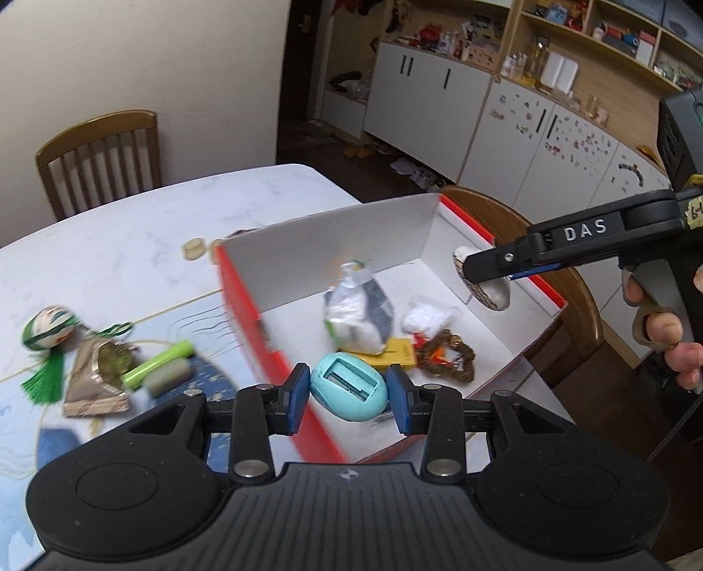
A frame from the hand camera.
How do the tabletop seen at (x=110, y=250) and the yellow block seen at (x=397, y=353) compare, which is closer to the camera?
The yellow block.
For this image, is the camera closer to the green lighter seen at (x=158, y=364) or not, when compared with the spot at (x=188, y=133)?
Yes.
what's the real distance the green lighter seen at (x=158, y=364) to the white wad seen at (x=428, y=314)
28.8cm.
